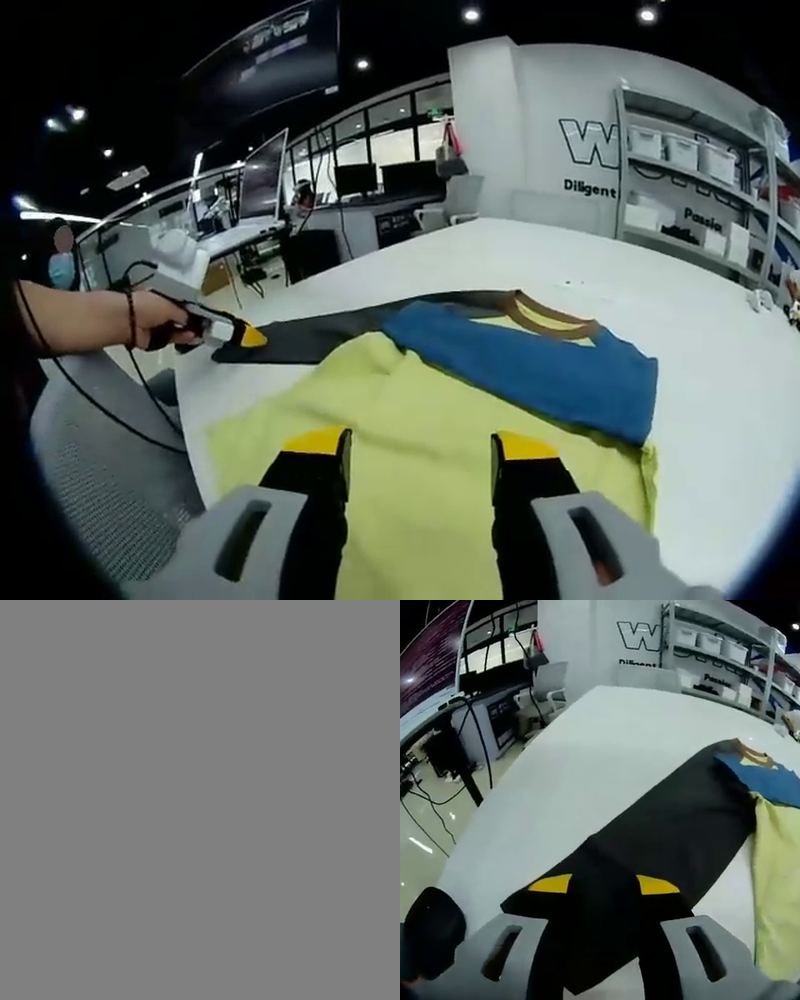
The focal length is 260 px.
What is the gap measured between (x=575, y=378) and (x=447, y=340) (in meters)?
0.147

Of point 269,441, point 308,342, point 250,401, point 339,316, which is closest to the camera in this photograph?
point 269,441

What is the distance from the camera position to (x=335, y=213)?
88.85 inches

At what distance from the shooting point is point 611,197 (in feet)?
5.853

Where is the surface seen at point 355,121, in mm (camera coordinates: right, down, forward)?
(-1045, -3358, 3643)

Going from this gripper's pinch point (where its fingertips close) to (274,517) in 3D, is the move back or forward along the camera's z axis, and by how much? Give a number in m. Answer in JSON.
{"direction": "back", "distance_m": 0.084}

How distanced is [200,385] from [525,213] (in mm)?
1237

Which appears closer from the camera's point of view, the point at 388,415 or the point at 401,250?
the point at 388,415

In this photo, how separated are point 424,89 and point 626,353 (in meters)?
4.062

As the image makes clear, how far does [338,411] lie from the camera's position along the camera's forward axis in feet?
0.718

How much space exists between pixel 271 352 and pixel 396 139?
13.592 feet

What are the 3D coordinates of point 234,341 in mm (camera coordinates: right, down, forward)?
(-233, 38, 281)

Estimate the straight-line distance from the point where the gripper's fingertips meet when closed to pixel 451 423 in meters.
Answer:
0.088

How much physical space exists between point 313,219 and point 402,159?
192.1 cm

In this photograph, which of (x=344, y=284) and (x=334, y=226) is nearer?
(x=344, y=284)

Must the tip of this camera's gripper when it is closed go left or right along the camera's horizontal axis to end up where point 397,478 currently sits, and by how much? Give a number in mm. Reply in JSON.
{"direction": "left", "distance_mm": 25}

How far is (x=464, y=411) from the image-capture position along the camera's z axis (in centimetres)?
21.4

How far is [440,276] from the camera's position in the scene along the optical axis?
0.496 metres

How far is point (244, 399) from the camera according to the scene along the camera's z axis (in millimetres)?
238

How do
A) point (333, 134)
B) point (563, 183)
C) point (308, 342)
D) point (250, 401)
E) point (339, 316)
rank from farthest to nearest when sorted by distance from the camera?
point (333, 134), point (563, 183), point (339, 316), point (308, 342), point (250, 401)

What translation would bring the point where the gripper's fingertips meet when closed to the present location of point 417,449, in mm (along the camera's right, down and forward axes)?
(-9, 51, 57)

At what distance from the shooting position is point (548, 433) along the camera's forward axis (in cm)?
18.1

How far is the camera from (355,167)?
2548 millimetres

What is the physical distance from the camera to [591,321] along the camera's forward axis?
30.9 centimetres

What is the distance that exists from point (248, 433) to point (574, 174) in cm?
280.5

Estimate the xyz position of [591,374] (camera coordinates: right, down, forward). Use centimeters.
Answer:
(18.3, 6.5, 22.5)

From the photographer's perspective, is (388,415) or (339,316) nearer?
(388,415)
